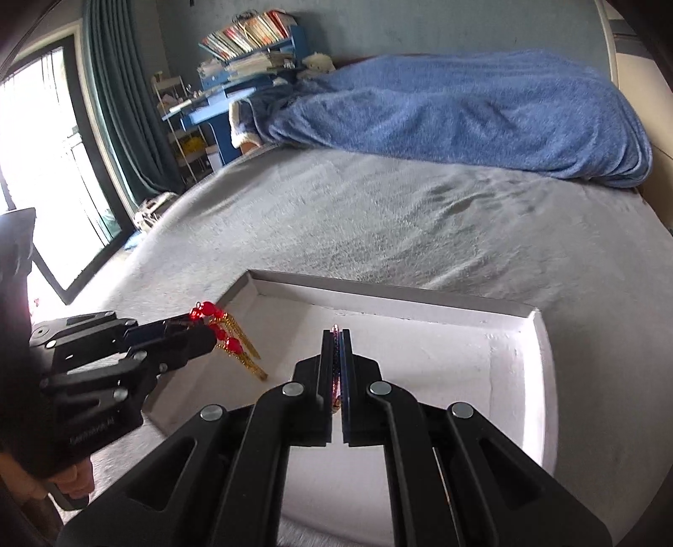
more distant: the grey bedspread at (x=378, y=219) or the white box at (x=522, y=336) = The grey bedspread
